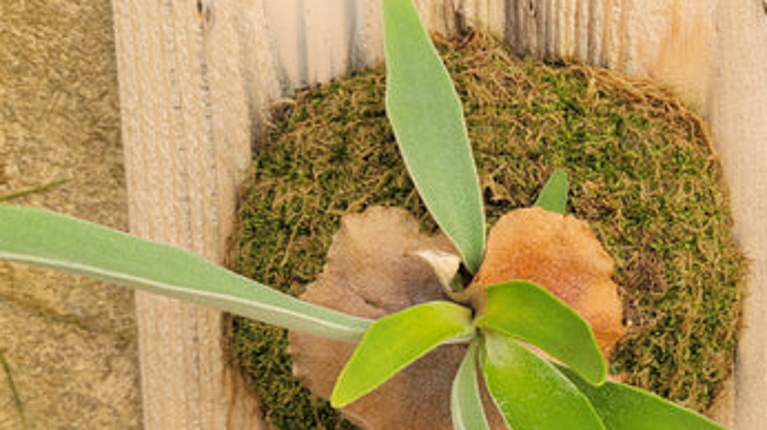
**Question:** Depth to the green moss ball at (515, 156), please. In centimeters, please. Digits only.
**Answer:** 50.9

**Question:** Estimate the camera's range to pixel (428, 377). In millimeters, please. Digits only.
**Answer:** 483

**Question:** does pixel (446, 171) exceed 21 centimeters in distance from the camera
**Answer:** yes

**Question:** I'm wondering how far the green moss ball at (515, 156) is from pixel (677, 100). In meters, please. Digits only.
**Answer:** 0.070

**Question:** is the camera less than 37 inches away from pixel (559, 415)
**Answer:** yes

